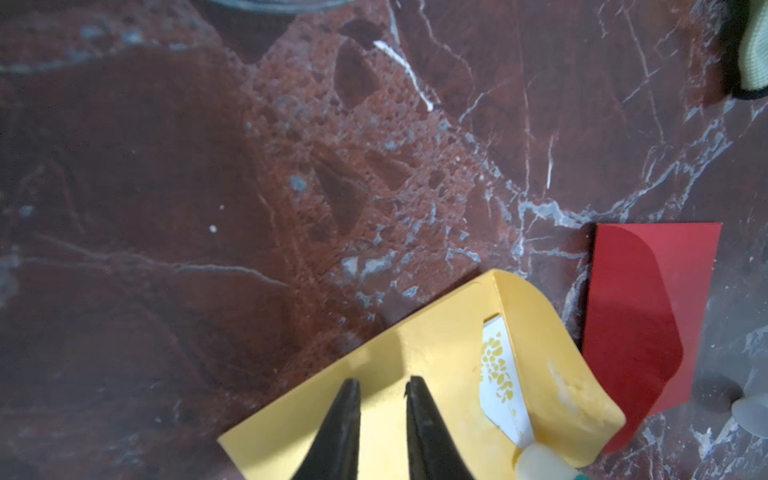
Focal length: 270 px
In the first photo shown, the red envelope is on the right.
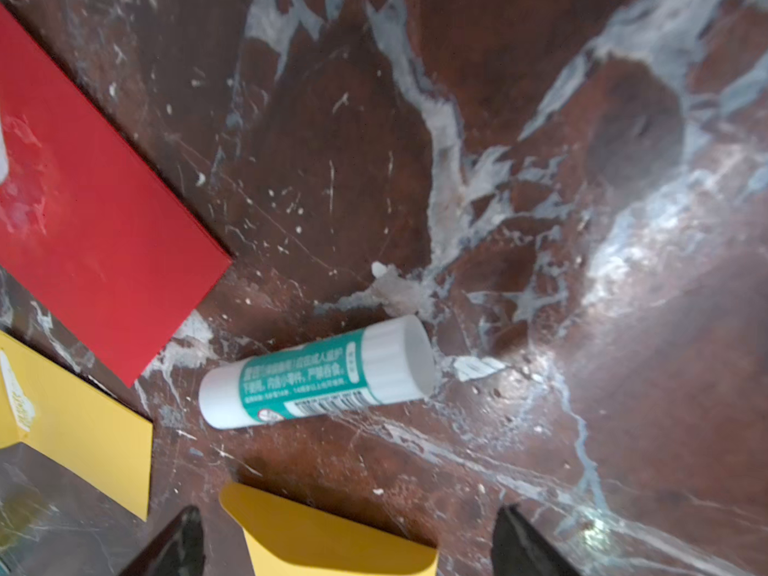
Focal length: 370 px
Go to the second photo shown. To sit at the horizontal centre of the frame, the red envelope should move right.
